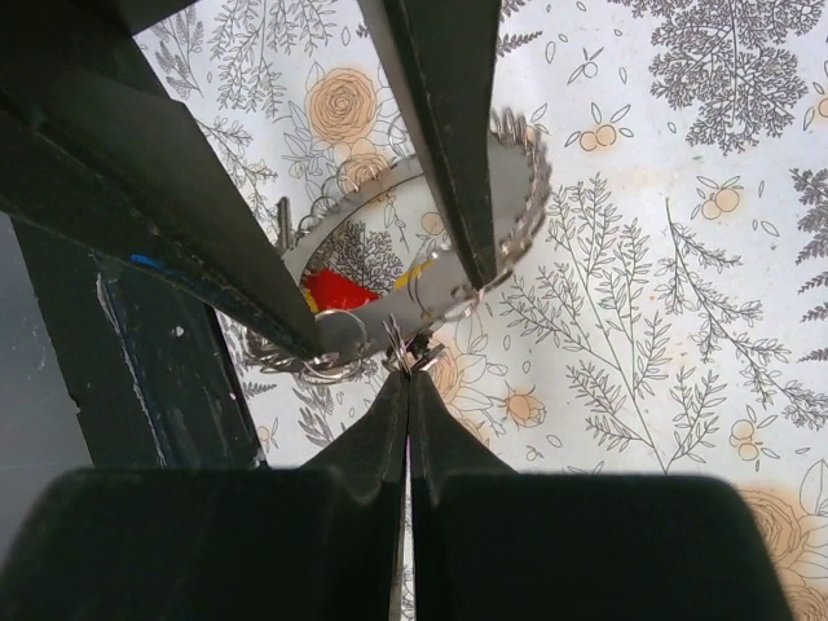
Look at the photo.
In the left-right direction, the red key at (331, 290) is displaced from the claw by 1.7 inches left.
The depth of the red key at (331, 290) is 10.4 inches.
